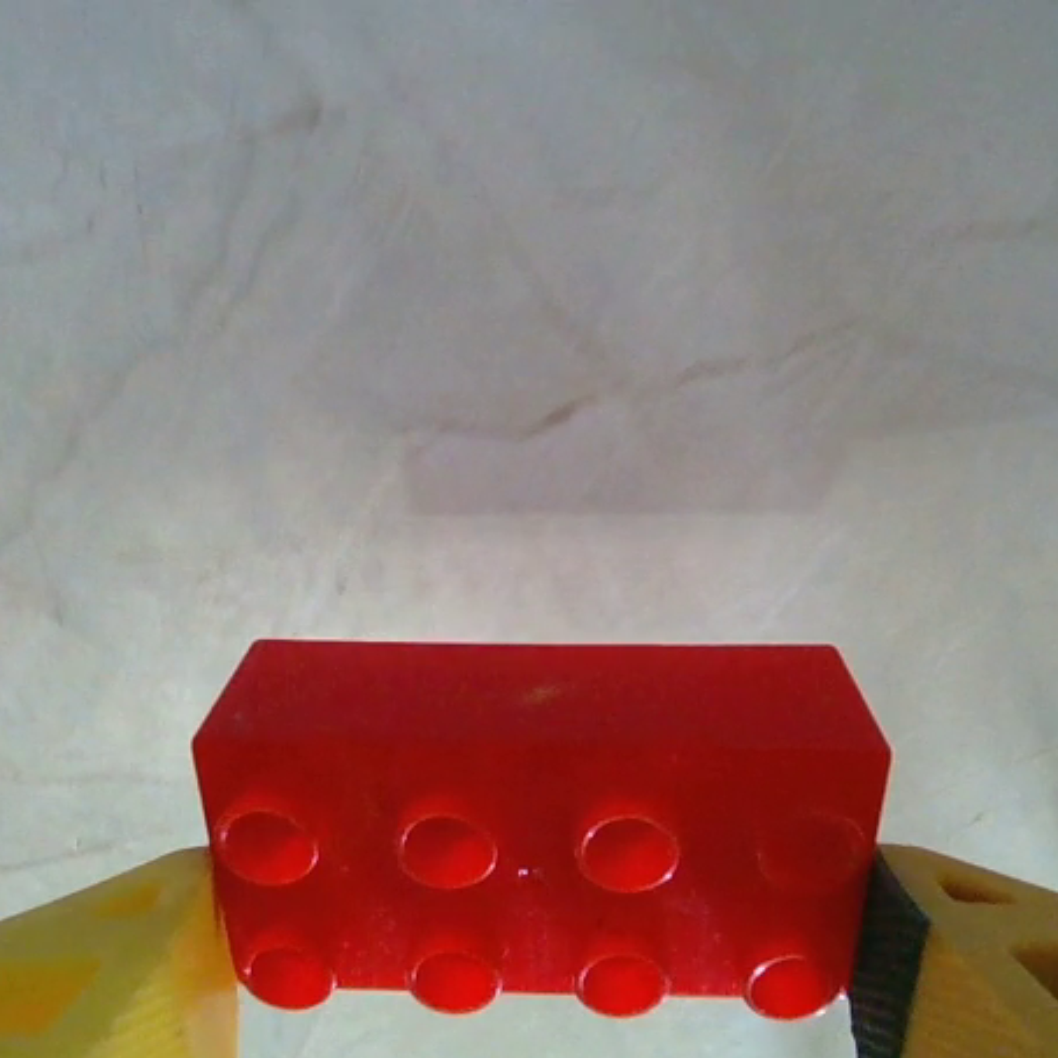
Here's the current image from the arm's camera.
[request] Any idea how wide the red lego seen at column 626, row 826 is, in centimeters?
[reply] 3.4 cm
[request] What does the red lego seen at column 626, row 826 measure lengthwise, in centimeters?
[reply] 6.2 cm
